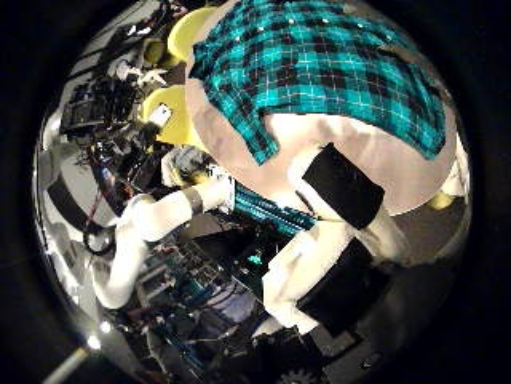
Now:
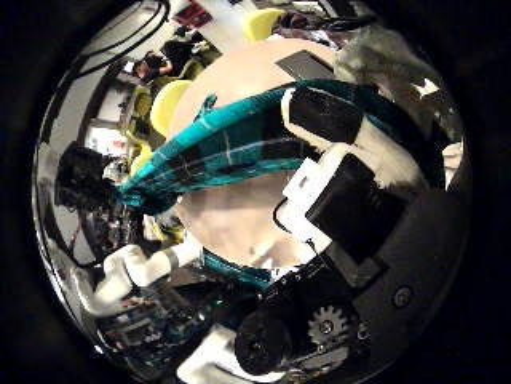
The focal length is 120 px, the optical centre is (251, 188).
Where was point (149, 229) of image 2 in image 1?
[167, 175]
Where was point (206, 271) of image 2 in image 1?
[235, 217]
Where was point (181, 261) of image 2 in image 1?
[205, 204]
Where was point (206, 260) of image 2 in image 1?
[237, 203]
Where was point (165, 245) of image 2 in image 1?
[185, 188]
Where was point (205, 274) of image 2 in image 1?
[232, 221]
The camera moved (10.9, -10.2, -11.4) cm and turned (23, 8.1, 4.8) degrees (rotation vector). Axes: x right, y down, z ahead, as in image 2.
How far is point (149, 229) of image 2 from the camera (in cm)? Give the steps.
Same point in image 1: (167, 175)
Lens distortion: too large to triangulate
Estimated depth ≈ 117.4 cm
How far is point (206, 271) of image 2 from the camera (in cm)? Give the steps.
Same point in image 1: (235, 217)
Lens distortion: too large to triangulate
Estimated depth ≈ 49.4 cm
